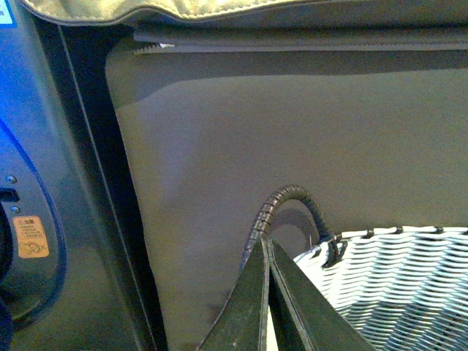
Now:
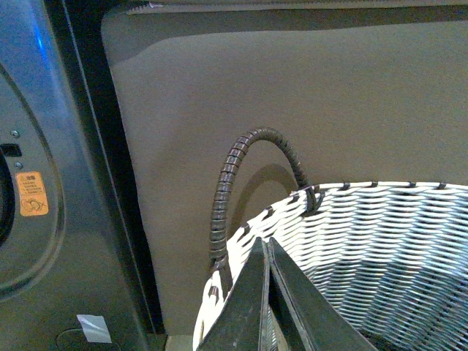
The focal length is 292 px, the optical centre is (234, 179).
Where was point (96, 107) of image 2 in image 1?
[100, 150]
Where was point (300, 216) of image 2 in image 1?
[321, 267]
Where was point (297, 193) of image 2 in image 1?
[320, 247]
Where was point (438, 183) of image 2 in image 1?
[466, 229]
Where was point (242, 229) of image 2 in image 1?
hidden
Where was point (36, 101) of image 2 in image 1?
[33, 147]
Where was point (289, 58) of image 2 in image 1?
[313, 103]
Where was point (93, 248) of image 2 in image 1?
[97, 288]
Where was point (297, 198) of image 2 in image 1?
[319, 252]
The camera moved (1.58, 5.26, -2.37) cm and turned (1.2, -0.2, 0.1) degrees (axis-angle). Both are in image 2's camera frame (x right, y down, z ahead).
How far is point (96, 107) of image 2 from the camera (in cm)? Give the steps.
Same point in image 1: (100, 150)
Lens distortion: small
Without the rotation = (100, 150) rotated by (-1.2, 0.2, -0.1) degrees = (101, 156)
Parallax in y = 156 - 107 = 49 px
Pixels from centre = 156 - 179 = -23 px
Depth = (focal length * move down - pixels from centre * move ahead) / parallax = (292 * 5.26 - (-23) * (-2.37)) / 49 = (1535.92 - 54.51) / 49 = 1481.41 / 49 = 30.2 cm
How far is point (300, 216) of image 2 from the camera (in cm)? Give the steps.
Same point in image 1: (321, 267)
Lens distortion: small
Without the rotation = (321, 267) rotated by (-1.2, 0.2, -0.1) degrees = (323, 274)
Parallax in y = 274 - 216 = 58 px
Pixels from centre = 274 - 179 = 95 px
Depth = (focal length * move down - pixels from centre * move ahead) / parallax = (292 * 5.26 - 95 * (-2.37)) / 58 = (1535.92 - (-225.15)) / 58 = 1761.07 / 58 = 30.4 cm
